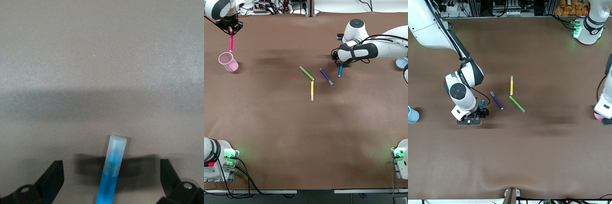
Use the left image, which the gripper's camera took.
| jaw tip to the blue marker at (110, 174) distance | 16 mm |
